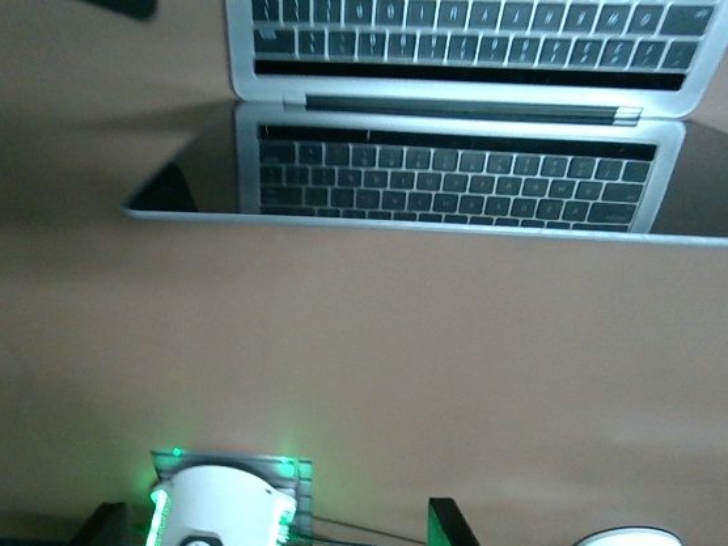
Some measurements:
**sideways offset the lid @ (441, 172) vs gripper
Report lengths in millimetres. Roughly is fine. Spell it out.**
eighty-eight millimetres right

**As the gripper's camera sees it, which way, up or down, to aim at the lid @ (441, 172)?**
up

